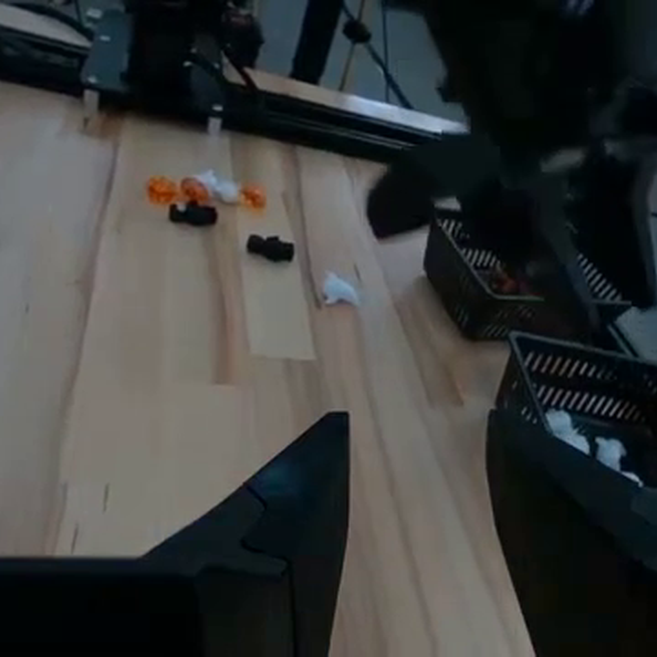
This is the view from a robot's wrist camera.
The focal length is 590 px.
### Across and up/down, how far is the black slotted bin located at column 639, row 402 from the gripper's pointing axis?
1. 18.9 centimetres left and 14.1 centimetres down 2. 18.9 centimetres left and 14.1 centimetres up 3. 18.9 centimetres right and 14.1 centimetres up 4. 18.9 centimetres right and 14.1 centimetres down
4

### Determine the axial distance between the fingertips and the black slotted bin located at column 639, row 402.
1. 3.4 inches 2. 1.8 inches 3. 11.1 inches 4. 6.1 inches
3

